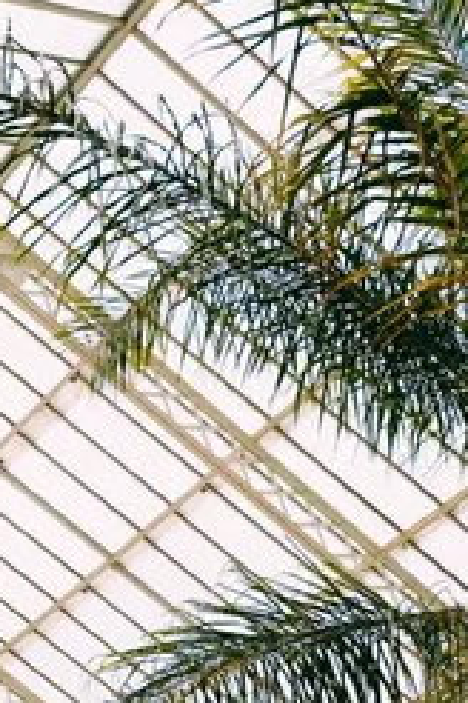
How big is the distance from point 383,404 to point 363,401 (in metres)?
0.40

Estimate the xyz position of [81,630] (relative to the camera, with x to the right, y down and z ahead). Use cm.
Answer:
(-195, 355, 2210)

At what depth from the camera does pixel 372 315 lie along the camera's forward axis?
765 cm

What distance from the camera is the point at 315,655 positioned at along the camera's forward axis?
25.7ft

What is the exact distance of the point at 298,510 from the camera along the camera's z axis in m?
18.6

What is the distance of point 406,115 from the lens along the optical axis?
23.2ft

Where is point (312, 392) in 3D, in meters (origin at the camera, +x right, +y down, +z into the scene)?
(0.35, 0.19, 7.97)

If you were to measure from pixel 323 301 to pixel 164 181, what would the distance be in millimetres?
912

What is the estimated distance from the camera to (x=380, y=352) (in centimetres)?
784

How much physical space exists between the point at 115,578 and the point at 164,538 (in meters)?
1.22

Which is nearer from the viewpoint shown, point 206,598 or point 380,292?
point 380,292

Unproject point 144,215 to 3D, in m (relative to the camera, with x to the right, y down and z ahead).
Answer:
(-0.40, -0.60, 7.76)

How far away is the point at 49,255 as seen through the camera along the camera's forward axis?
718 inches

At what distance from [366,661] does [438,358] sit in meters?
1.40

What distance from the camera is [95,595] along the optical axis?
70.6 ft

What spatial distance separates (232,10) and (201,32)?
0.38m

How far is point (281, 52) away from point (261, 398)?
156 inches

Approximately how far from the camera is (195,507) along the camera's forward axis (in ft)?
64.5

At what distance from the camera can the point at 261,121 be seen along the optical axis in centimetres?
1612
